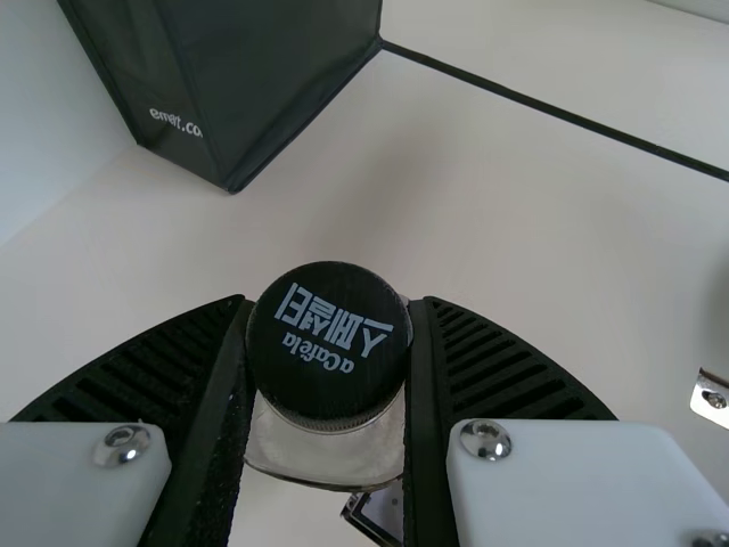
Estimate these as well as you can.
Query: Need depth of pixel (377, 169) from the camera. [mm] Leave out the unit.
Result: 448
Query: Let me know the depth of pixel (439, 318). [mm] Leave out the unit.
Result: 113
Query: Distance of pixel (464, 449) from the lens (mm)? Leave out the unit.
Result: 67
